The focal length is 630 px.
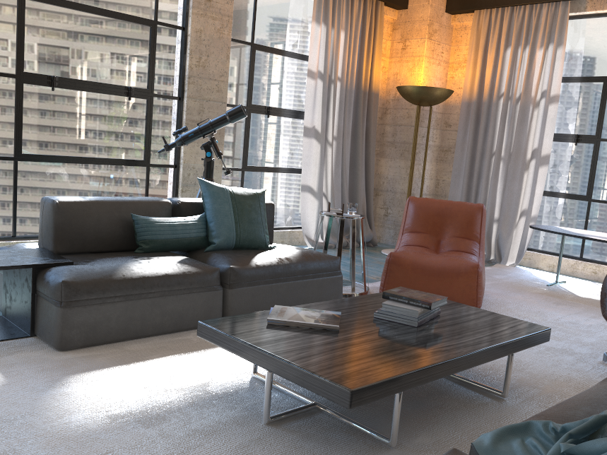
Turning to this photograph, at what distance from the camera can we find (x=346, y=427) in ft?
8.18

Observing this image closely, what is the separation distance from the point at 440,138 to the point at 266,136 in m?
2.37

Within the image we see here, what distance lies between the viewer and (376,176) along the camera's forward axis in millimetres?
7816

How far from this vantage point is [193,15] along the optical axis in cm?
570

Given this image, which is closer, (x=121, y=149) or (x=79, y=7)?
(x=79, y=7)

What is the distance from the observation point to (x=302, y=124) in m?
6.91

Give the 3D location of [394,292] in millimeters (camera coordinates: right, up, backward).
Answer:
(449, -318, -3078)

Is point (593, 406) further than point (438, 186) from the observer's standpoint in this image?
No

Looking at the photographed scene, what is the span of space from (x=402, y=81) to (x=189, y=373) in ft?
17.9

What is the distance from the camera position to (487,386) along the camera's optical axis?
3011 millimetres

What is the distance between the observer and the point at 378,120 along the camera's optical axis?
7.68 metres

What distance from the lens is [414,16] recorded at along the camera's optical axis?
7.35 m

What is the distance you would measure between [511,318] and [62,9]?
160 inches

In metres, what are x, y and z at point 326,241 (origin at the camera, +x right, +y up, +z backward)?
(0.17, -0.10, -4.74)

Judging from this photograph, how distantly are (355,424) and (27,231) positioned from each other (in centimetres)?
359

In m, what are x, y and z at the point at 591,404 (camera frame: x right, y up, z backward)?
(0.90, -0.56, -1.96)

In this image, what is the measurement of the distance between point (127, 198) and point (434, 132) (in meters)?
4.67

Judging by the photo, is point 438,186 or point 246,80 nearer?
point 246,80

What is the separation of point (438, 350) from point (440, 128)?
5.51 meters

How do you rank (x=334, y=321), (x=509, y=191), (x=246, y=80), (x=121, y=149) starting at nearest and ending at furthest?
(x=334, y=321), (x=121, y=149), (x=246, y=80), (x=509, y=191)

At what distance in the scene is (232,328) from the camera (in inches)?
104

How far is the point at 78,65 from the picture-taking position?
16.8ft

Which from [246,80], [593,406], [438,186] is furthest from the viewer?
[438,186]
